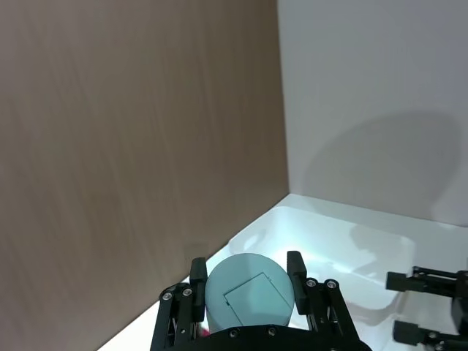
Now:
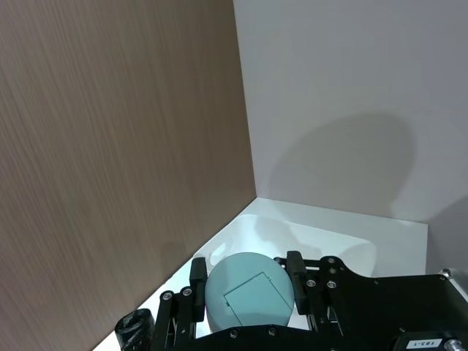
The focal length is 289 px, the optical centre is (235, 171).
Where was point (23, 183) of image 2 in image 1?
[84, 161]
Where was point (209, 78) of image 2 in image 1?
[251, 72]
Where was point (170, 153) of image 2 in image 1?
[210, 142]
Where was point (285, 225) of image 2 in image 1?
[320, 219]
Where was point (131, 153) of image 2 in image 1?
[176, 140]
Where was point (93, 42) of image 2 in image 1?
[148, 35]
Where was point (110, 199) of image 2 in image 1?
[155, 181]
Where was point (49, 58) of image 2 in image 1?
[111, 48]
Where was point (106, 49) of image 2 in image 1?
[159, 41]
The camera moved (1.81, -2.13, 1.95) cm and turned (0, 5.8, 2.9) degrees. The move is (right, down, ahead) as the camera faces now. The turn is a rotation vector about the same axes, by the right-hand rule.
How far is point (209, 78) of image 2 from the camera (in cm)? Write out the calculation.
Match in image 1: (251, 72)
Lens distortion: small
Corrected for the turn = (251, 72) rotated by (0, -5.8, -2.9) degrees = (217, 72)
Disparity in x = 217 - 209 = 8 px, too small to triangulate
Estimated depth ≈ 70.6 cm
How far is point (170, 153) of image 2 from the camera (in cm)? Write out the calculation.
Match in image 1: (210, 142)
Lens distortion: small
Corrected for the turn = (210, 142) rotated by (0, -5.8, -2.9) degrees = (179, 144)
Disparity in x = 179 - 170 = 9 px, too small to triangulate
Estimated depth ≈ 62.8 cm
